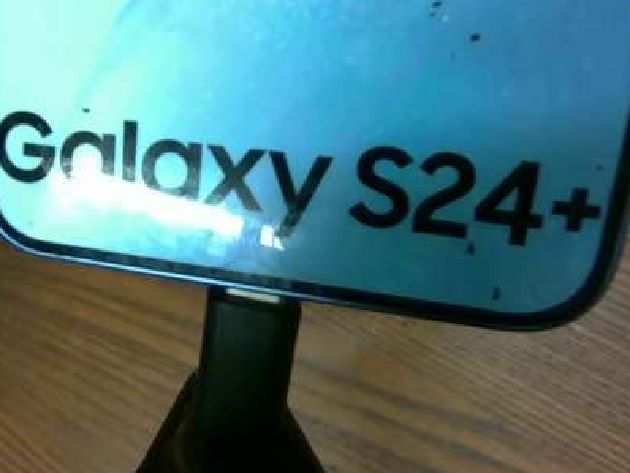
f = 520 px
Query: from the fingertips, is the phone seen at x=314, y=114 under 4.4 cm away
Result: No
